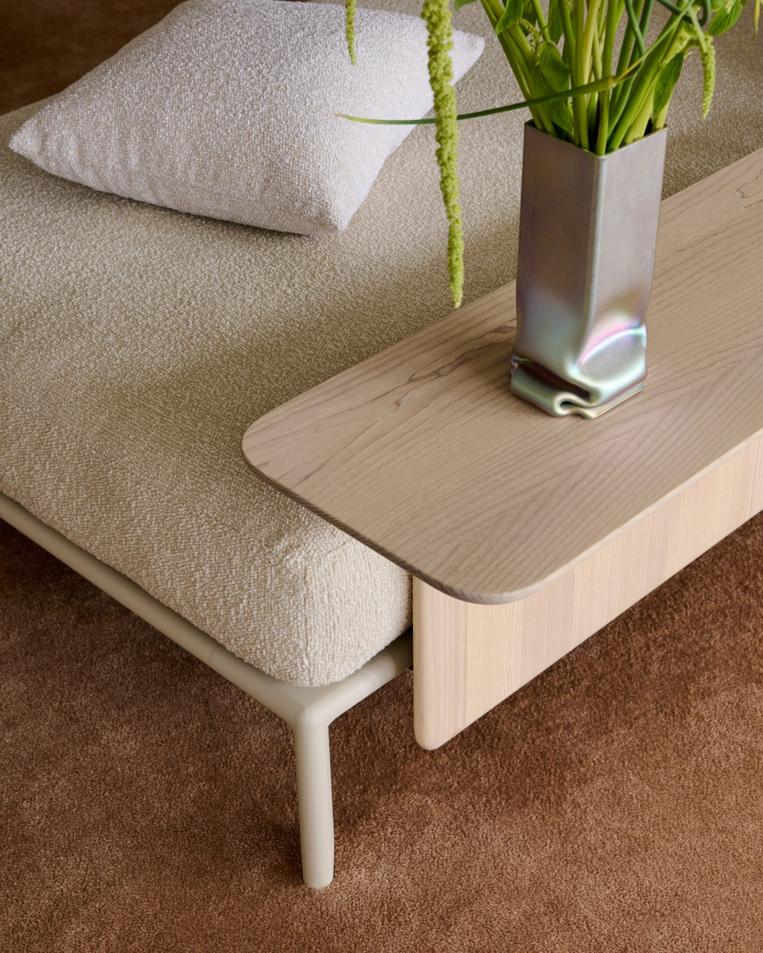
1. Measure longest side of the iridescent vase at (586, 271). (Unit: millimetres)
219 millimetres
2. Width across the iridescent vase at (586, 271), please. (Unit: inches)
4.4 inches
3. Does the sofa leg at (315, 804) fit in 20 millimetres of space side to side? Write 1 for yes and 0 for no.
0
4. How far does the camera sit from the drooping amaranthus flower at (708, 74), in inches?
50.3 inches
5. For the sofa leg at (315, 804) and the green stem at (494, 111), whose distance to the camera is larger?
The sofa leg
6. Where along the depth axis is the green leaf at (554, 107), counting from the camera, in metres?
1.292 metres
